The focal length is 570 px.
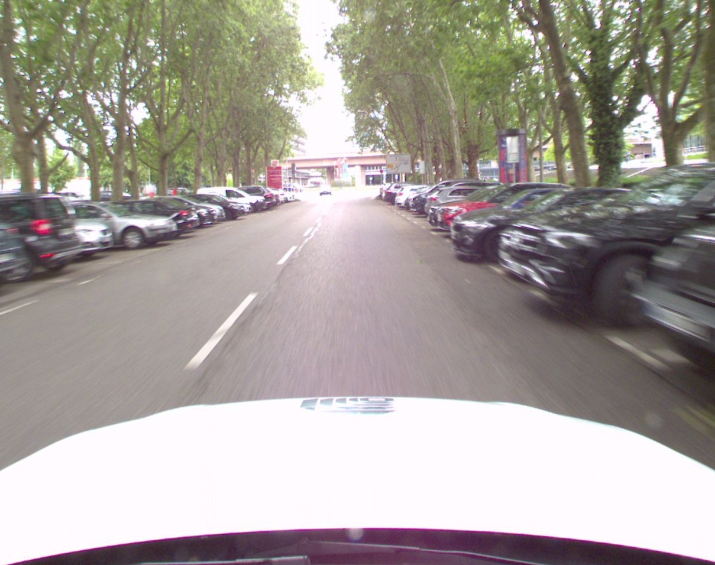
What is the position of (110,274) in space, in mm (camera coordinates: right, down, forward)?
(-4764, -168, 10997)

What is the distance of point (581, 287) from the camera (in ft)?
20.6

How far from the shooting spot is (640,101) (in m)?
31.3

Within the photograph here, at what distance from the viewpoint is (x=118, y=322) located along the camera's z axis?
6800mm

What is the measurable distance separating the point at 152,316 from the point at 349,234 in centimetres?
1054

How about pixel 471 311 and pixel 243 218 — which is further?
pixel 243 218

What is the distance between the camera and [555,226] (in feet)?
20.6

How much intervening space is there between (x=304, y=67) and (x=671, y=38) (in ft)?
122

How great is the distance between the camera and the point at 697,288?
4.39 m

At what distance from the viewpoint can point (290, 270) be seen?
33.5 feet

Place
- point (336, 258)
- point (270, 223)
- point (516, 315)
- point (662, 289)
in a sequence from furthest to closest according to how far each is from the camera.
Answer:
point (270, 223) > point (336, 258) > point (516, 315) > point (662, 289)

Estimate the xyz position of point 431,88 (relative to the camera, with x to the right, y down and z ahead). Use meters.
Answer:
(6.09, -15.94, 46.11)

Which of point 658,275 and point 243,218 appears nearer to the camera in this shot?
point 658,275

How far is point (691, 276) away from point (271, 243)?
12.1m

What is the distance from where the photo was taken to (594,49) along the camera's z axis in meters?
30.7

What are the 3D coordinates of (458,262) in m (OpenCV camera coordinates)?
(1.85, -0.40, 10.85)

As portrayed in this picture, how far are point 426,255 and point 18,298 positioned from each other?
7.47 meters

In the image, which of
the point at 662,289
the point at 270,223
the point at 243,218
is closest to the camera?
the point at 662,289

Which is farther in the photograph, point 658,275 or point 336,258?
point 336,258

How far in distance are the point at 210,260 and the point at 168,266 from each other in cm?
88

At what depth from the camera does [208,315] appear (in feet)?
22.8

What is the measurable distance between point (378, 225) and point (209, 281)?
12083 mm

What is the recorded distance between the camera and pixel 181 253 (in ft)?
46.2
